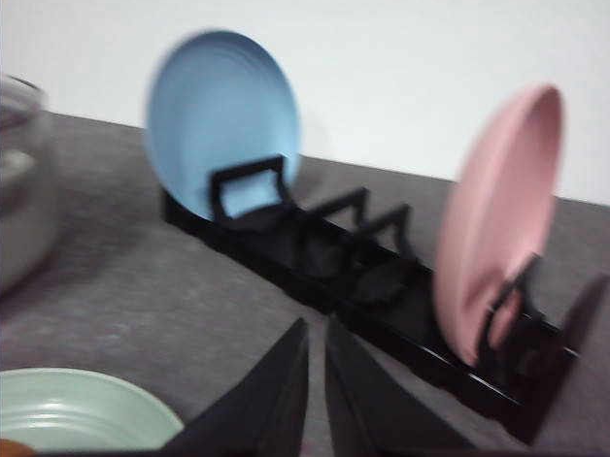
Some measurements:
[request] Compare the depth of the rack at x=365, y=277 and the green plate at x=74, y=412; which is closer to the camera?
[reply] The green plate
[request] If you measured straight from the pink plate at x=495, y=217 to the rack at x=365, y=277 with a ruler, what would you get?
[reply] Approximately 121 mm
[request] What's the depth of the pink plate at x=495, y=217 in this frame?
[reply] Approximately 354 mm
